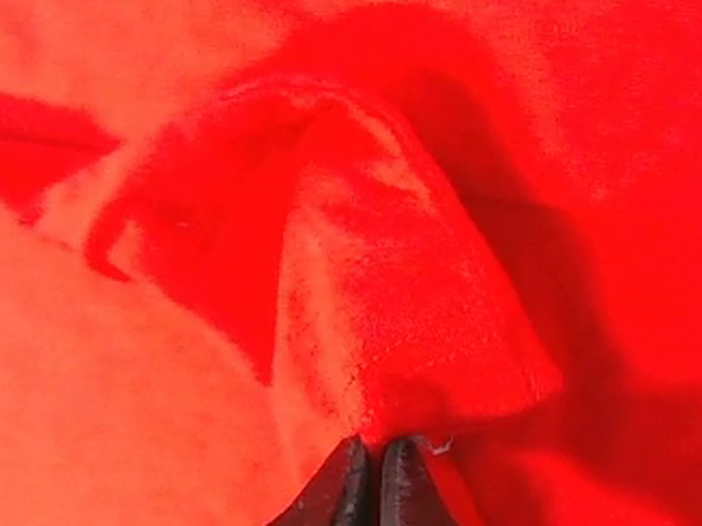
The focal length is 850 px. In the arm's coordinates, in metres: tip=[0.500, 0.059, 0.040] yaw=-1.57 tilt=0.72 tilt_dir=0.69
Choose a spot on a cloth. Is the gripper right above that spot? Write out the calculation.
Cloth: pixel (627, 170)
Where the gripper would land: (425, 422)
Gap right in the picture: about 0.037 m
Gap up in the picture: about 0.051 m
Picture right, in the arm's axes = (cos(yaw), sin(yaw)) = (cos(-1.57), sin(-1.57)) = (0.001, -1.000)
Picture up, in the arm's axes = (-sin(yaw), cos(yaw)) = (1.000, 0.001)
Move = gap right * picture right + gap up * picture up = 0.037 * (0.001, -1.000) + 0.051 * (1.000, 0.001) = (0.051, -0.037) m
New position = tip + move = (0.500, 0.059) + (0.051, -0.037) = (0.551, 0.022) m
Distance to move = sqrt(0.051^2 + (-0.037)^2) = 0.063 m
Lined up (within 0.02 m)? 0.063 >= 0.02, so no
